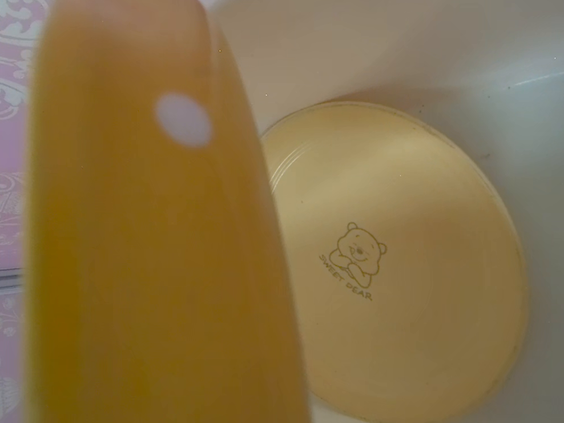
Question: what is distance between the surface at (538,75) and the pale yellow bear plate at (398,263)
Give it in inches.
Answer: about 5.0 in

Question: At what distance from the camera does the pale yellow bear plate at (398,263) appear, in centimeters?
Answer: about 26.3 cm

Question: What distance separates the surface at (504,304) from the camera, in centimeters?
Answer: about 21.8 cm

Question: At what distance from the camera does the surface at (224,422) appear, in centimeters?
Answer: about 6.8 cm

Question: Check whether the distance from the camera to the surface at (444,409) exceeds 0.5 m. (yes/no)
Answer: no

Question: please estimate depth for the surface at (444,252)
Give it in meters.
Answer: about 0.239 m

